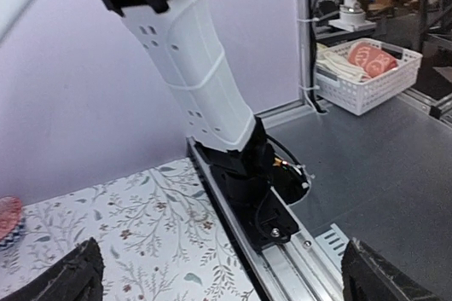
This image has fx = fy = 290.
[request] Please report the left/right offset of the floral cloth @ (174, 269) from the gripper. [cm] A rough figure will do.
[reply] 6 cm to the left
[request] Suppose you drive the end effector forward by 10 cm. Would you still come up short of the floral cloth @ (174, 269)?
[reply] yep
